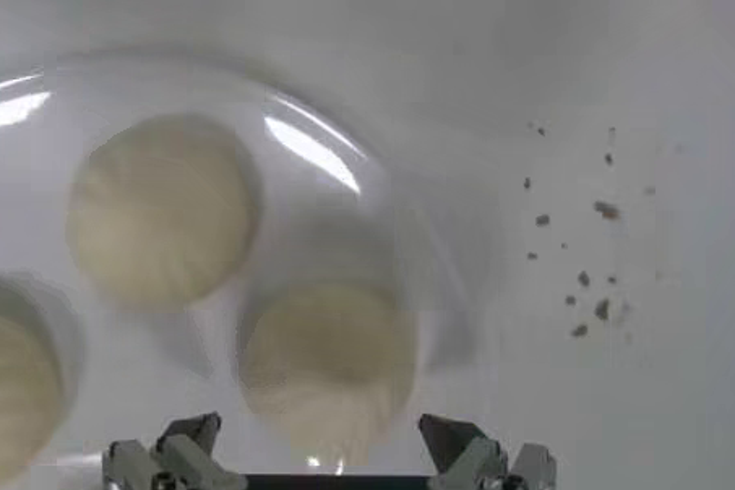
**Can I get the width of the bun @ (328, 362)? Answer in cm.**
Around 8.6 cm, I'd say.

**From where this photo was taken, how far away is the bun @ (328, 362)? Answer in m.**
Maybe 0.264 m.

